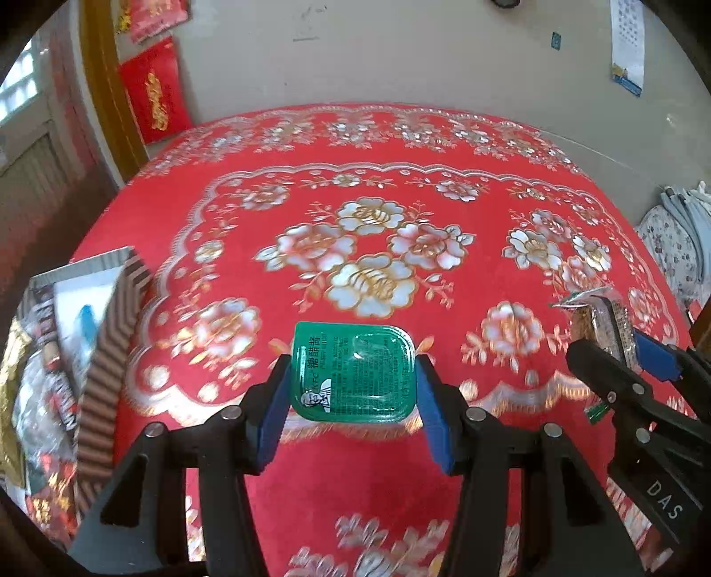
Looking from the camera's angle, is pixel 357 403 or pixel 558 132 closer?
pixel 357 403

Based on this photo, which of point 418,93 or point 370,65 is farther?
point 418,93

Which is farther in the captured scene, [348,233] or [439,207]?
[439,207]

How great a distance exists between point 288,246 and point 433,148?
0.260 m

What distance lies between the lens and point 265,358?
156mm

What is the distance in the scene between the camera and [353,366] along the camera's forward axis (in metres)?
0.110

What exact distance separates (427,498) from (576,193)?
0.431 meters

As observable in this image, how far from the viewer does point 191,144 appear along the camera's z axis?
1.258ft

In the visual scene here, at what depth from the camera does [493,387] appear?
0.468 ft

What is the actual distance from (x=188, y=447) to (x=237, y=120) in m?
0.584

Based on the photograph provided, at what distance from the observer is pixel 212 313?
174 millimetres

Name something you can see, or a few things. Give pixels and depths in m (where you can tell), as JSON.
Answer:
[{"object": "red floral tablecloth", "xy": [381, 479], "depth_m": 0.116}, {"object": "green rounded-square sealed sauce cup", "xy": [353, 371], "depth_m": 0.109}, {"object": "striped cardboard box", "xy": [104, 369]}]

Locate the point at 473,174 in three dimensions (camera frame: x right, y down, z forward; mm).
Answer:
(148, -146, 289)

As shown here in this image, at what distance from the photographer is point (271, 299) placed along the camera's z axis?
18.1cm

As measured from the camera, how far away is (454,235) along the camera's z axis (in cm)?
22.0

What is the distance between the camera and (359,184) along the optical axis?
0.265 metres

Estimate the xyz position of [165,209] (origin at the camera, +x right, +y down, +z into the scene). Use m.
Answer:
(-0.222, -0.099, 0.258)

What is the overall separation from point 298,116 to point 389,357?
1.585ft
